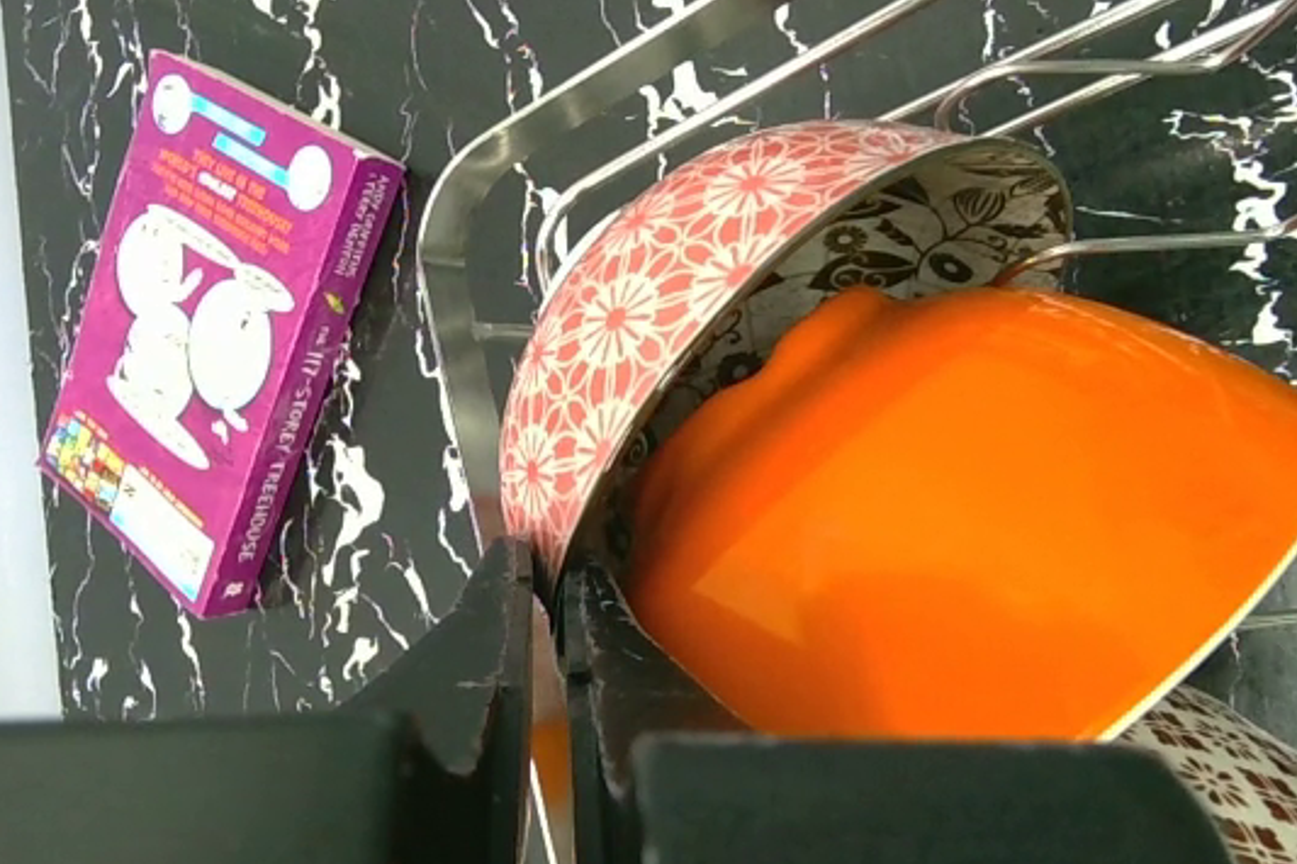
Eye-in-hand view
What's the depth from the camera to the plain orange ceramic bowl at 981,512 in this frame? 11.5 cm.
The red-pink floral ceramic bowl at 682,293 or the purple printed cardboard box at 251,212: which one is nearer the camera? The red-pink floral ceramic bowl.
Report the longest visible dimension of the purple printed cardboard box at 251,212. 19.6 cm.
